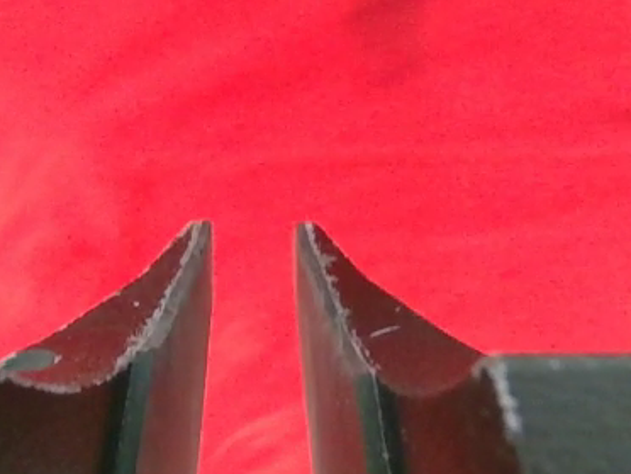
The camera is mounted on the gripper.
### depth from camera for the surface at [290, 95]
Relative to the camera, the surface at [290, 95] sits at a depth of 0.240 m.

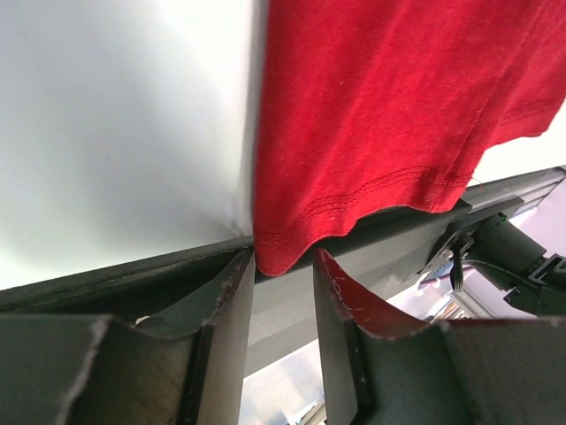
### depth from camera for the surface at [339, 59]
Relative to the camera, the surface at [339, 59] sits at a depth of 0.095 m.

